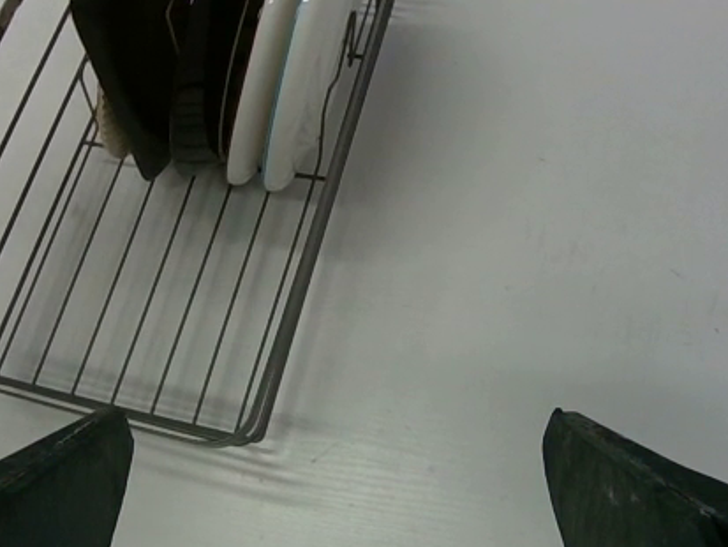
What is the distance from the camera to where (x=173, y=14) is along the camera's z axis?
0.391 metres

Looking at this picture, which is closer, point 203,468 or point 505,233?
point 203,468

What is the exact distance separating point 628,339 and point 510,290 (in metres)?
0.080

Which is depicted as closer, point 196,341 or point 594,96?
point 196,341

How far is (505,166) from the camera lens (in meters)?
0.509

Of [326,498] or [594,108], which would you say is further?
[594,108]

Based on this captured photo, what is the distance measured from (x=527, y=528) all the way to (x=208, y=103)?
31.3 cm

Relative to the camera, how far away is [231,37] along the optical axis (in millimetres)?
391

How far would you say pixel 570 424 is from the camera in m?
0.132

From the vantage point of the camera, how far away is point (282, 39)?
13.87 inches

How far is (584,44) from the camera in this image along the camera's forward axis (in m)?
0.547

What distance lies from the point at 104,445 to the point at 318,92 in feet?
0.988

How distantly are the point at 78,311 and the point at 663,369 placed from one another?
0.401 metres

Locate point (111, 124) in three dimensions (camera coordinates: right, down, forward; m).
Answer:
(-0.156, -0.092, 0.429)

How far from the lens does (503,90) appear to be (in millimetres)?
538

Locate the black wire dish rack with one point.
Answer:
(74, 284)

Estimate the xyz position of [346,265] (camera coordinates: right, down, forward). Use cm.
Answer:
(-1.3, -0.5, 49.0)

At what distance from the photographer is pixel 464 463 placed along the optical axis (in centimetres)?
42.5
